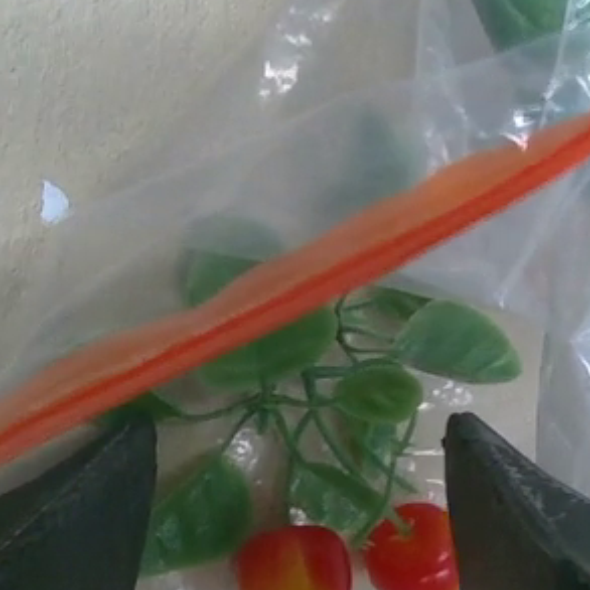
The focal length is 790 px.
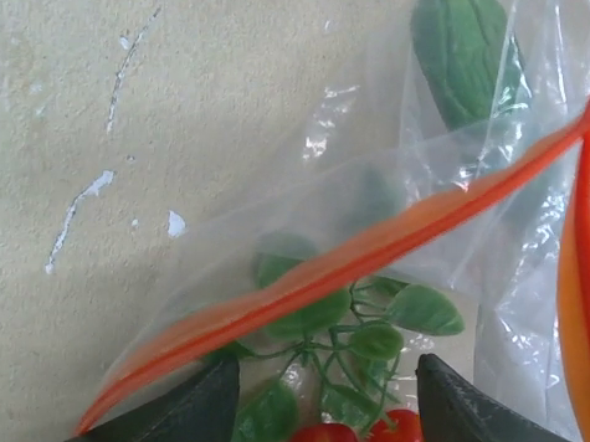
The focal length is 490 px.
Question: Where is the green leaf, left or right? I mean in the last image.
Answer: right

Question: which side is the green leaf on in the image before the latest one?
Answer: right

